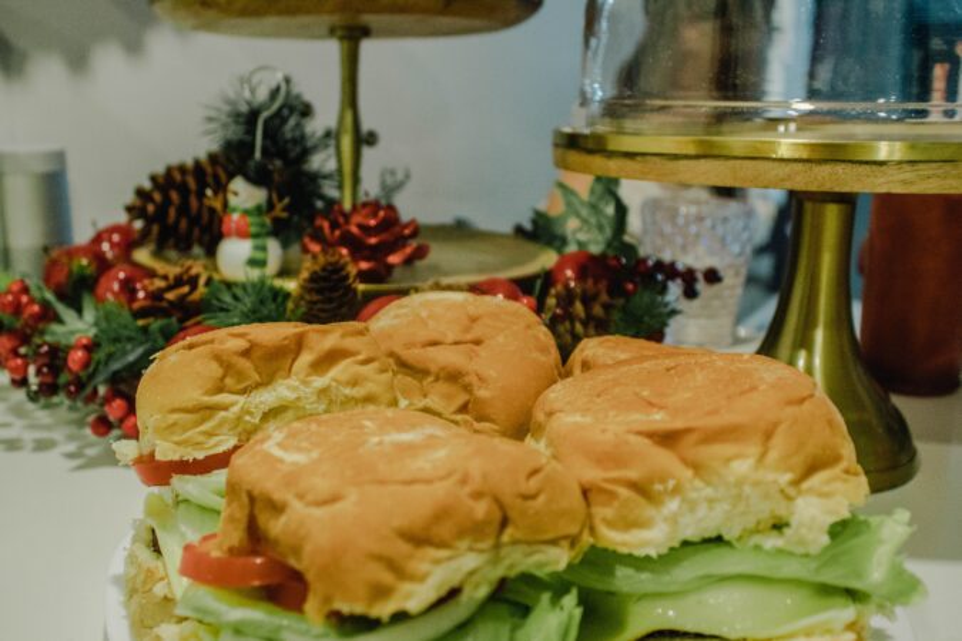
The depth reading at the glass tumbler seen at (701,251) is 78.1 cm.
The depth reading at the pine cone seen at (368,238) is 67.1 cm.
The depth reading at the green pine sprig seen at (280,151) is 78.7 cm.
